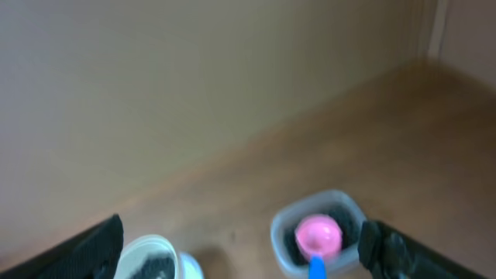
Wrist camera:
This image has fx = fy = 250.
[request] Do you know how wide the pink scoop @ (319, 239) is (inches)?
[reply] Approx. 3.0 in
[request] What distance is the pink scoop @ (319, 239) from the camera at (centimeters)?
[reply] Approx. 44.3 cm
